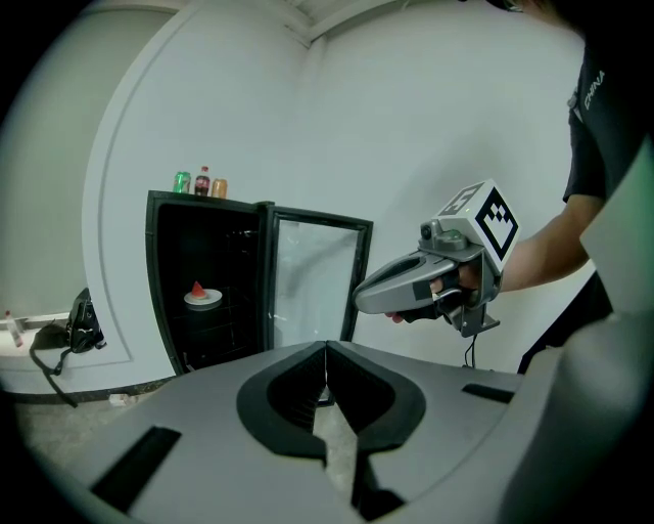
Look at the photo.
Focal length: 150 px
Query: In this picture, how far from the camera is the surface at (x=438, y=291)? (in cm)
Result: 13.5 cm.
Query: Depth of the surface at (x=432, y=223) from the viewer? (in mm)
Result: 163 mm.
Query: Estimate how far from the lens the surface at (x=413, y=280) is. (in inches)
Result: 5.2 in.
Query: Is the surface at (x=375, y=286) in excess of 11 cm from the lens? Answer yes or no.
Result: Yes.
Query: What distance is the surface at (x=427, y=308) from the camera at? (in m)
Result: 0.170 m.
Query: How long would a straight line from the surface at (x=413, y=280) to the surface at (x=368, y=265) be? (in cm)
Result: 51.3 cm.
